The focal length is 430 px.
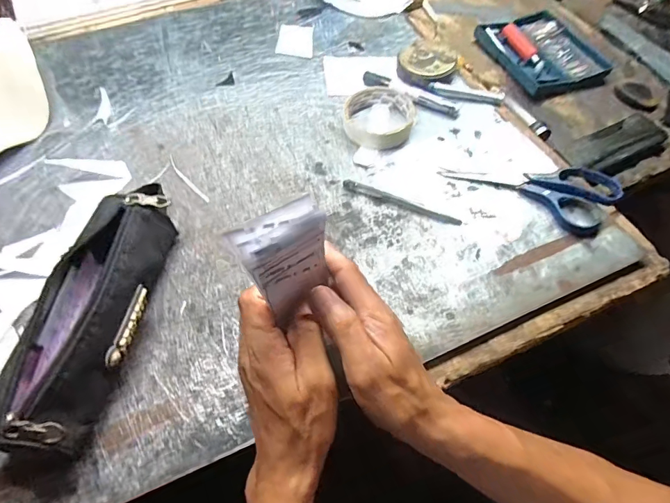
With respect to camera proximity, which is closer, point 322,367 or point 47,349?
point 322,367

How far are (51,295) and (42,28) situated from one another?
47.8 cm

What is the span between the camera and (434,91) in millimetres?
544

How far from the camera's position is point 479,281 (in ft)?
1.34

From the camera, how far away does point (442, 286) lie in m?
0.41

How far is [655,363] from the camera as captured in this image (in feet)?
3.92

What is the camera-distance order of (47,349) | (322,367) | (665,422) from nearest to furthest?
(322,367) < (47,349) < (665,422)

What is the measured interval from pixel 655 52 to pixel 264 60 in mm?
603

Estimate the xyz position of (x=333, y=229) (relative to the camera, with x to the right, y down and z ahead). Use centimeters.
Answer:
(-0.1, -2.3, 44.9)

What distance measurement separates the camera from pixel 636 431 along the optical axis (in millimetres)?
1270

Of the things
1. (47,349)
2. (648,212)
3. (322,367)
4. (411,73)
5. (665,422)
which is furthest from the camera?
(665,422)

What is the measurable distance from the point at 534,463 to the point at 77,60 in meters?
0.71

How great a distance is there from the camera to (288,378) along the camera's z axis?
0.27 meters

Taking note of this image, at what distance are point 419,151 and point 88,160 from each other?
38.1 cm

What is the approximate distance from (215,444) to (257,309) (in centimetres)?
13.5

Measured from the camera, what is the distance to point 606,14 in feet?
2.39

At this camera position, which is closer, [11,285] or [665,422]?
[11,285]

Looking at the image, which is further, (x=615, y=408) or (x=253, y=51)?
(x=615, y=408)

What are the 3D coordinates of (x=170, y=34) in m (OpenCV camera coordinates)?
(-0.238, -0.314, 0.624)

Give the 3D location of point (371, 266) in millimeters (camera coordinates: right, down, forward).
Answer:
(36, 15, 425)

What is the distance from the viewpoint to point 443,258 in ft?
1.40

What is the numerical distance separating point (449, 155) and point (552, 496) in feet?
1.14

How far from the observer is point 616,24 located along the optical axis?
0.71 meters
